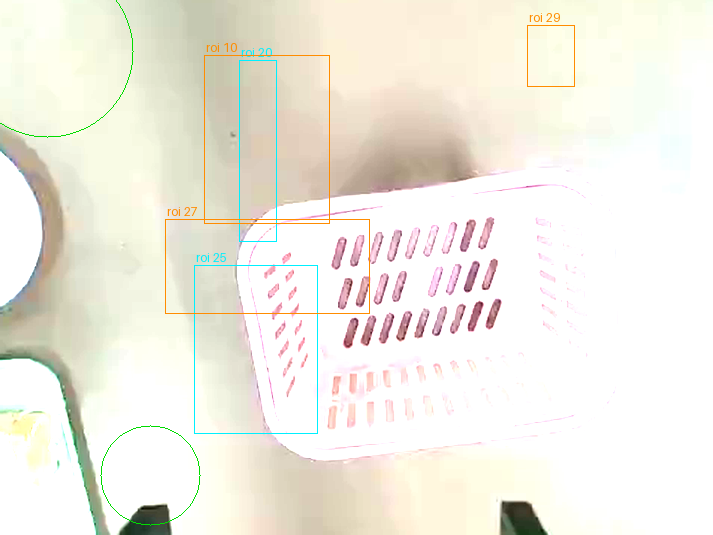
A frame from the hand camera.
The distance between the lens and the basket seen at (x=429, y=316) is 23.0 inches.
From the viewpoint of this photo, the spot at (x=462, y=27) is 21.2 inches away.
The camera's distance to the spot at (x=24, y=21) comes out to 21.7 inches.
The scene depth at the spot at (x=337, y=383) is 22.0 inches.
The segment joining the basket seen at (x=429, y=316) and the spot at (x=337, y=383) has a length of 4.5 inches.
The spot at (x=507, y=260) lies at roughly 22.5 inches from the camera.
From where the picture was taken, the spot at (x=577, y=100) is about 21.4 inches away.
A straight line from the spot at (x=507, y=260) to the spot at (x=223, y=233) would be 11.1 inches long.
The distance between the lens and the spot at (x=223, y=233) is 22.8 inches.
